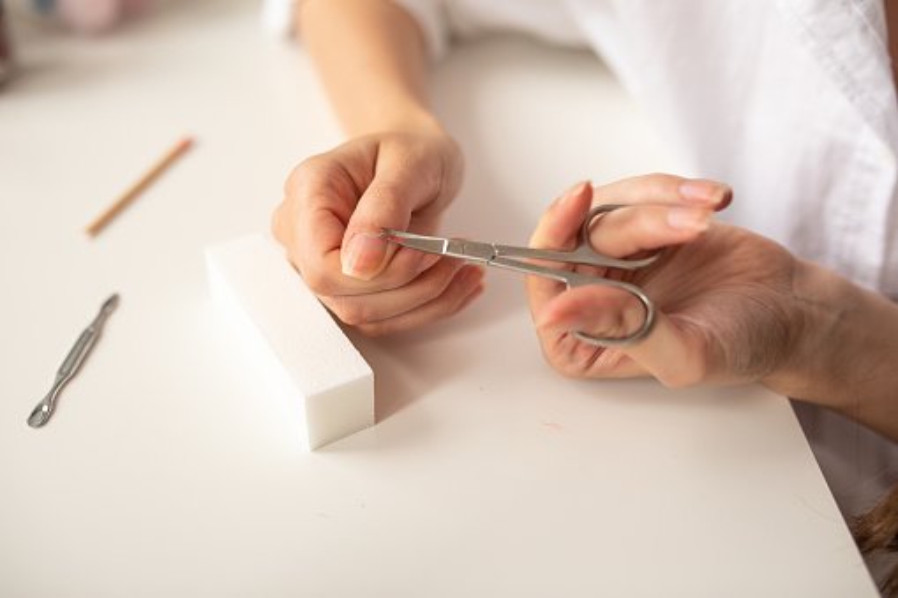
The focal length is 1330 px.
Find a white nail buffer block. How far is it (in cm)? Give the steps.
Pixel: (295, 336)
Edge pixels: (228, 242), (360, 429)
Size in pixels = √((360 − 228)² + (429 − 242)²) = 229 px
Real size ≈ 7.6 cm
Distance = focal length × real size / size in pixels = 1330 × 7.6 / 229 = 44.1 cm
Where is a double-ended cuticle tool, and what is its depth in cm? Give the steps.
Pixel: (71, 364)
Edge pixels: (32, 426), (115, 295)
Size in pixels = √((115 − 32)² + (426 − 295)²) = 155 px
Real size ≈ 5.3 cm
Distance = focal length × real size / size in pixels = 1330 × 5.3 / 155 = 45.5 cm
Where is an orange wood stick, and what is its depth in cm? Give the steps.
Pixel: (138, 187)
Edge pixels: (89, 233), (191, 138)
Size in pixels = √((191 − 89)² + (233 − 138)²) = 139 px
Real size ≈ 5.3 cm
Distance = focal length × real size / size in pixels = 1330 × 5.3 / 139 = 50.7 cm
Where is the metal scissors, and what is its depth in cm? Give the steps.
Pixel: (547, 254)
Edge pixels: (385, 230), (653, 304)
Size in pixels = √((653 − 385)² + (304 − 230)²) = 278 px
Real size ≈ 9.0 cm
Distance = focal length × real size / size in pixels = 1330 × 9.0 / 278 = 43.1 cm
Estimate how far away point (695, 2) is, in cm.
53.0
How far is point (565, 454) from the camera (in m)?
0.433
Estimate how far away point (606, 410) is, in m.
0.448
